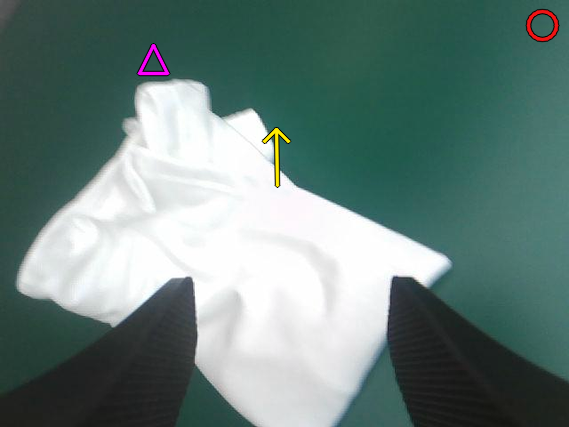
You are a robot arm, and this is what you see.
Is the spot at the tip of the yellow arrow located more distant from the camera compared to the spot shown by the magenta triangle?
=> No
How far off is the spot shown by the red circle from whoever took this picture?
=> The camera is 28.8 cm from the spot shown by the red circle.
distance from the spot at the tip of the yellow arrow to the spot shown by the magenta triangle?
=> Close to 16.6 cm.
